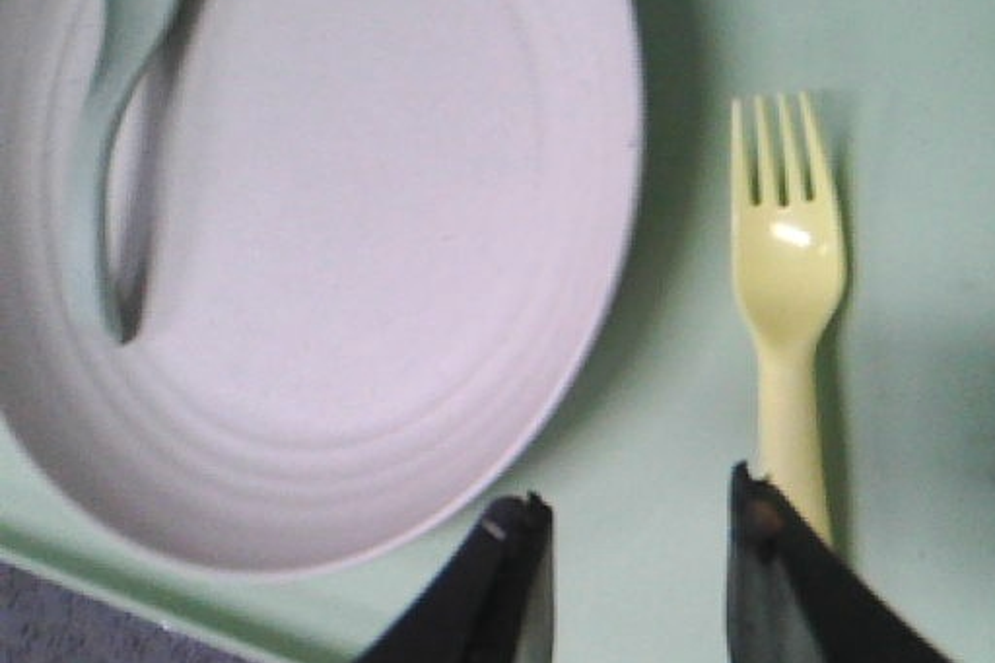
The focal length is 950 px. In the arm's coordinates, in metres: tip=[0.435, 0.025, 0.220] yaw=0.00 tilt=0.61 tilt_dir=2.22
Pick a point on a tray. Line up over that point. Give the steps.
Tray: pixel (986, 18)
Spot straight below the gripper: (820, 492)
Gap right in the image ≈ 0.040 m
Gap up in the image ≈ 0.099 m
Image right, in the arm's axes = (cos(yaw), sin(yaw)) = (cos(0.00), sin(0.00)) = (1.000, 0.000)
Image up, in the arm's axes = (-sin(yaw), cos(yaw)) = (0.000, 1.000)
Move = gap right × image right + gap up × image up = 0.040 × (1.000, 0.000) + 0.099 × (0.000, 1.000) = (0.040, 0.099) m
Goal = tip + move = (0.435, 0.025) + (0.040, 0.099) = (0.475, 0.124) m
Distance to move = √(0.040² + 0.099²) = 0.107 m
Already lined up (within 0.02 m)? 0.107 ≥ 0.02, so no
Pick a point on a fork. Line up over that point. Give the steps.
Fork: pixel (788, 242)
Spot straight below the gripper: (820, 492)
Gap right in the image ≈ -0.004 m
Gap up in the image ≈ 0.055 m
Image right, in the arm's axes = (cos(yaw), sin(yaw)) = (cos(0.00), sin(0.00)) = (1.000, 0.000)
Image up, in the arm's axes = (-sin(yaw), cos(yaw)) = (0.000, 1.000)
Move = gap right × image right + gap up × image up = -0.004 × (1.000, 0.000) + 0.055 × (0.000, 1.000) = (-0.004, 0.055) m
Goal = tip + move = (0.435, 0.025) + (-0.004, 0.055) = (0.431, 0.080) m
Distance to move = √((-0.004)² + 0.055²) = 0.055 m
Already lined up (within 0.02 m)? 0.055 ≥ 0.02, so no
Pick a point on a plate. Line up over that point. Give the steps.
Plate: pixel (377, 150)
Spot straight below the gripper: (820, 492)
Gap right in the image ≈ -0.115 m
Gap up in the image ≈ 0.090 m
Image right, in the arm's axes = (cos(yaw), sin(yaw)) = (cos(0.00), sin(0.00)) = (1.000, 0.000)
Image up, in the arm's axes = (-sin(yaw), cos(yaw)) = (0.000, 1.000)
Move = gap right × image right + gap up × image up = -0.115 × (1.000, 0.000) + 0.090 × (0.000, 1.000) = (-0.115, 0.090) m
Goal = tip + move = (0.435, 0.025) + (-0.115, 0.090) = (0.320, 0.115) m
Distance to move = √((-0.115)² + 0.090²) = 0.146 m
Already lined up (within 0.02 m)? 0.146 ≥ 0.02, so no
